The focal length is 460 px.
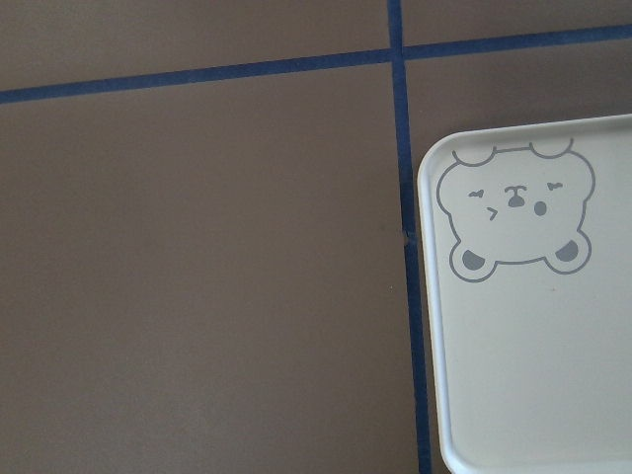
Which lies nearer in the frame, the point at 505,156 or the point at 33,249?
the point at 505,156

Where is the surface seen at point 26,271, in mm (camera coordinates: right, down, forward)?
(-236, 26, 372)

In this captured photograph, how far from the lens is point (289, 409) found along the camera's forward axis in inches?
14.34

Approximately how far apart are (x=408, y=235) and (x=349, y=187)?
0.058 metres

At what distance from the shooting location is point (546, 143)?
332 millimetres

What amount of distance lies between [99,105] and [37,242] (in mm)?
122

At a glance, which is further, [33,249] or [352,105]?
[33,249]

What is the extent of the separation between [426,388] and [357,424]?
0.060 m

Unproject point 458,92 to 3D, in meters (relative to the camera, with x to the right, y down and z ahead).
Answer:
(0.104, -0.108, 0.336)

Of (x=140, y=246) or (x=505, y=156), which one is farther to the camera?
(x=140, y=246)

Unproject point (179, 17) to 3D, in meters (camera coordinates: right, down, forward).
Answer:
(-0.104, -0.169, 0.348)

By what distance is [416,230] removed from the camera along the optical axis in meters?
0.346

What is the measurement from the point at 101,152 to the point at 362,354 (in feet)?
0.847

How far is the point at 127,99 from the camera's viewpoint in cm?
35.5

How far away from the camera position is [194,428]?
372mm

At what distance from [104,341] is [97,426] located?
7.2 cm

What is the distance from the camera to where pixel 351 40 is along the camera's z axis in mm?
340

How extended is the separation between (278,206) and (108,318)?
0.544ft

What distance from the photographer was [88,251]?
36.7cm

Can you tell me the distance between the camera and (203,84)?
0.350 meters

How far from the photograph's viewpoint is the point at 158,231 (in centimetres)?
36.2
